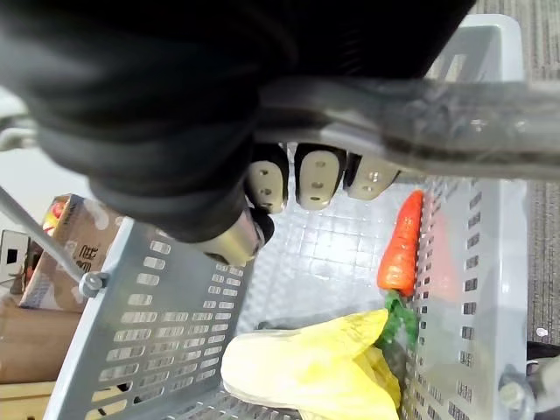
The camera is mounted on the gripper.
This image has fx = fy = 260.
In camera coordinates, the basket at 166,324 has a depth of 25.7 cm.
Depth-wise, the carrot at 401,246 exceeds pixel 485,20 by 13.6 cm.
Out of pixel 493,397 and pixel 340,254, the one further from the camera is pixel 340,254.
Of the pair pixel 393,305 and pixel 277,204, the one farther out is pixel 393,305.
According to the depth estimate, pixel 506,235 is 12.3 cm from the camera.
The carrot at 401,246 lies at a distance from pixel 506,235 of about 18.2 cm.
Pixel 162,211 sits 6.5 cm from the camera.
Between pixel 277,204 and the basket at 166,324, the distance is 21.1 cm.
